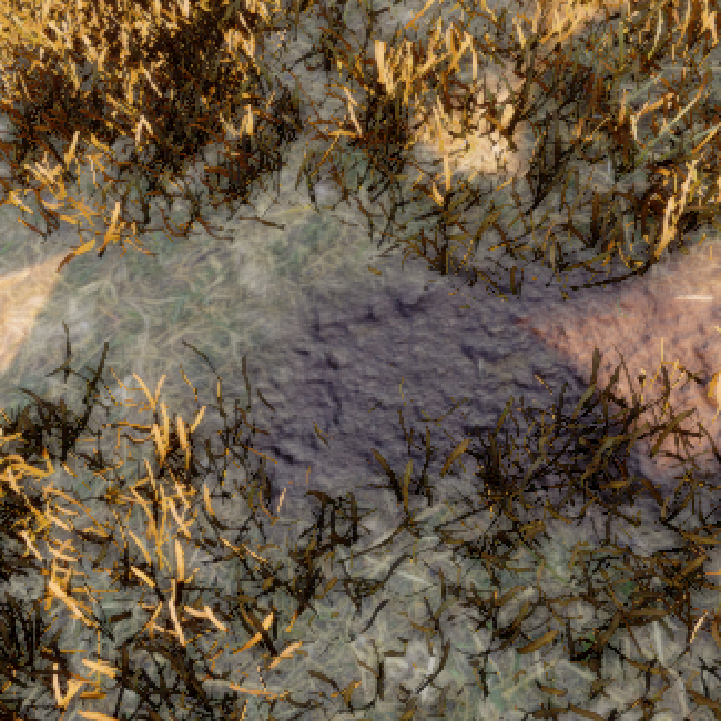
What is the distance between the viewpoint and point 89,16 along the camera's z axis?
265 inches

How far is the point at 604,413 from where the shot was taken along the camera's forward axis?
3.56m

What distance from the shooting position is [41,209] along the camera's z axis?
570 cm

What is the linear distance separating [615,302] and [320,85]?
9.98 feet

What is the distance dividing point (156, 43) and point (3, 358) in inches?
128

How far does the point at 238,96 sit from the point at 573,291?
9.82 ft

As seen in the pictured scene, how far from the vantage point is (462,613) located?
312cm

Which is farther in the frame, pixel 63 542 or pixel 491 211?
pixel 491 211

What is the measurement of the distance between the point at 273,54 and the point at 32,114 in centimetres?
223

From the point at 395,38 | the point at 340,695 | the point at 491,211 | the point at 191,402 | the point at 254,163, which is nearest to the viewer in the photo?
the point at 340,695

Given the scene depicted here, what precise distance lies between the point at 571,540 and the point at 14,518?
10.3 ft

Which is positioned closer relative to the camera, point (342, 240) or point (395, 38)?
point (342, 240)

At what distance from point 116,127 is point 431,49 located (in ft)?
8.34

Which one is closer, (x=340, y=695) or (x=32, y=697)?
(x=340, y=695)

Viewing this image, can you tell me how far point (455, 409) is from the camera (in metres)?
4.08

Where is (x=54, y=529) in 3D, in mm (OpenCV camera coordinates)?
(-1842, 1013, 4033)

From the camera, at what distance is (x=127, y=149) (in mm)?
5924

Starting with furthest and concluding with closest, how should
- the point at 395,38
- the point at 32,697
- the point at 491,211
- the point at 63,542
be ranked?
1. the point at 395,38
2. the point at 491,211
3. the point at 63,542
4. the point at 32,697

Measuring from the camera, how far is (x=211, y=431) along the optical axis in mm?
4246

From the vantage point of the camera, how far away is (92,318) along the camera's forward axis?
493cm

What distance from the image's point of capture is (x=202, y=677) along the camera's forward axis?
11.2ft

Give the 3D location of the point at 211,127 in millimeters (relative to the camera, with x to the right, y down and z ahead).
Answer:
(-1238, -1880, 5802)

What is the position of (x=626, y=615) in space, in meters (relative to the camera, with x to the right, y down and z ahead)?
(1.12, 1.10, 3.11)
